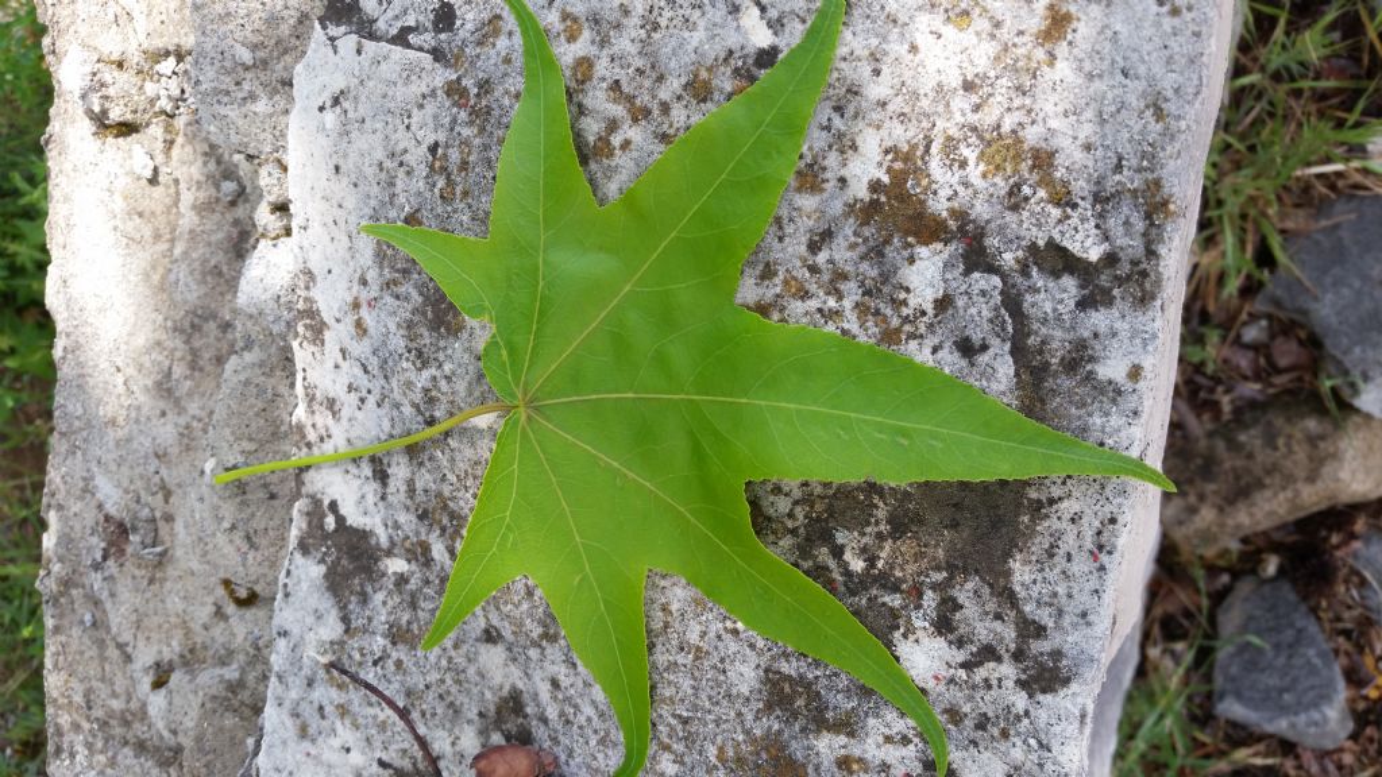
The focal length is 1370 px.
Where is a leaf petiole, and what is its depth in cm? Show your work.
Pixel: (365, 449)
Opposite edges: (216, 483), (512, 408)
Span in pixels = √((512 - 216)² + (483 - 408)²) = 305 px
True span ≈ 5.7 cm
Distance from the camera = focal length × true span / span in pixels = 1370 × 5.7 / 305 = 25.6 cm
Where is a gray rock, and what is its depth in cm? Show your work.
Pixel: (1278, 668)
Opposite edges: (1234, 586), (1321, 747)
Span in pixels = √((1321 - 1234)² + (747 - 586)²) = 183 px
True span ≈ 5.5 cm
Distance from the camera = focal length × true span / span in pixels = 1370 × 5.5 / 183 = 41.2 cm
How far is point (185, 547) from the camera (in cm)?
33.8
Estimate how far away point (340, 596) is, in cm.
30.5
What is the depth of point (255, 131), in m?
0.316
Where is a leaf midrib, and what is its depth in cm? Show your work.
Pixel: (837, 413)
Opposite edges: (529, 405), (1135, 467)
Span in pixels = √((1135 - 529)² + (467 - 405)²) = 609 px
True span ≈ 10.7 cm
Distance from the camera = focal length × true span / span in pixels = 1370 × 10.7 / 609 = 24.1 cm
